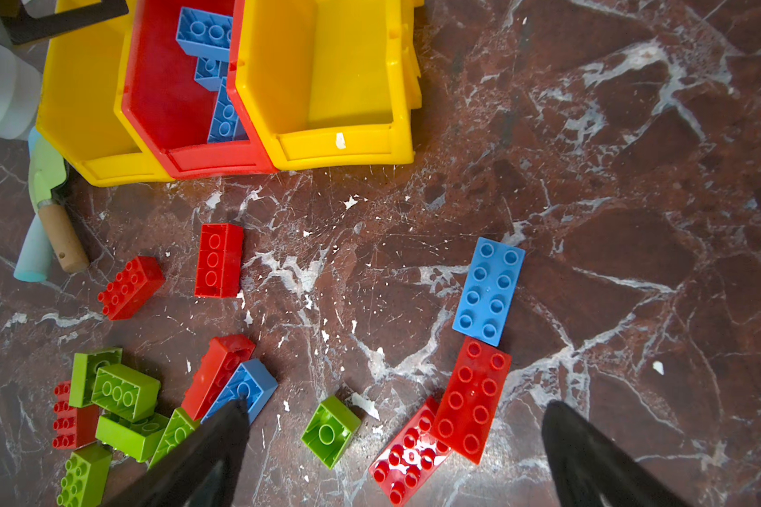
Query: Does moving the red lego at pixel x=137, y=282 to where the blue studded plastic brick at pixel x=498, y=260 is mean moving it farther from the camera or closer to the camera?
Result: closer
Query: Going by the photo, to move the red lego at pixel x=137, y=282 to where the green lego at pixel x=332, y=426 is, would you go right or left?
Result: right
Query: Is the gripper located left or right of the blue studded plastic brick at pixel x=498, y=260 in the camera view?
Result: left
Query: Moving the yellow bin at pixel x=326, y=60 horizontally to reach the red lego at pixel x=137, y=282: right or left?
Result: left
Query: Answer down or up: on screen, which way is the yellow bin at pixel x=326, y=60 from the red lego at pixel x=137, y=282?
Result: up
